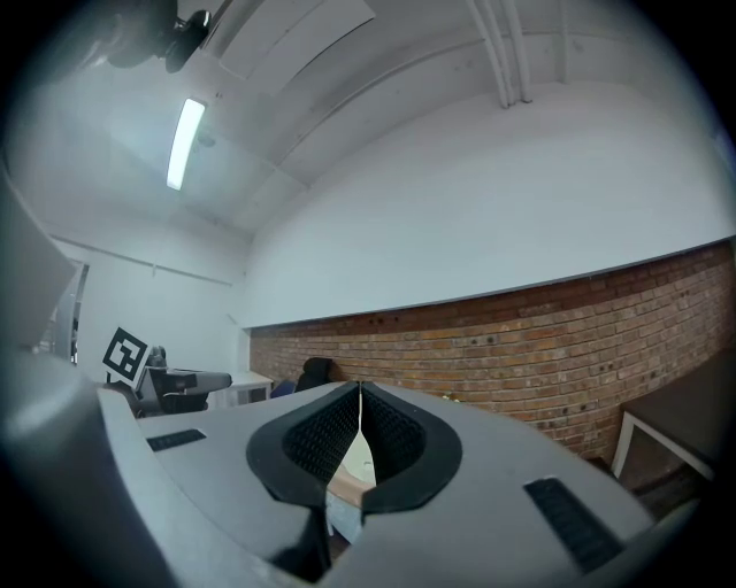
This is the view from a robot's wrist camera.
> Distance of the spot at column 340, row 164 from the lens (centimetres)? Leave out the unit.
160.2
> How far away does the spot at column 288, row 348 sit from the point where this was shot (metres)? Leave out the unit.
1.774
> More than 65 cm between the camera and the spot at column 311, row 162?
Yes.
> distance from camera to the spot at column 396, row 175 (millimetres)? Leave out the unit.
1141
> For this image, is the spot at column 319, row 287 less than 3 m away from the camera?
Yes.
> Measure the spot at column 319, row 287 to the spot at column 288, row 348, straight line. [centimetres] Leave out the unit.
88.0
